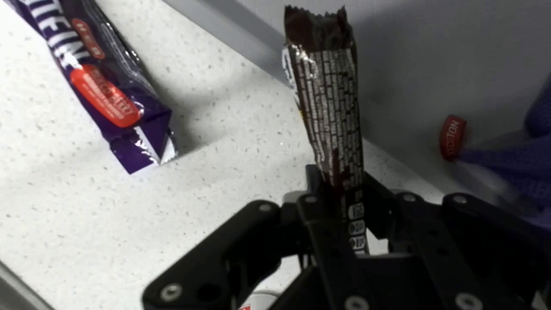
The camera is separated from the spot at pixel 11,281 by 0.260 m.
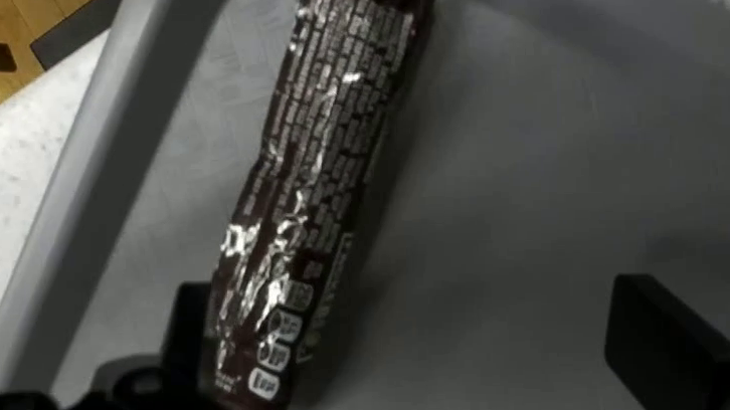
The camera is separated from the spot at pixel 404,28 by 0.172 m.
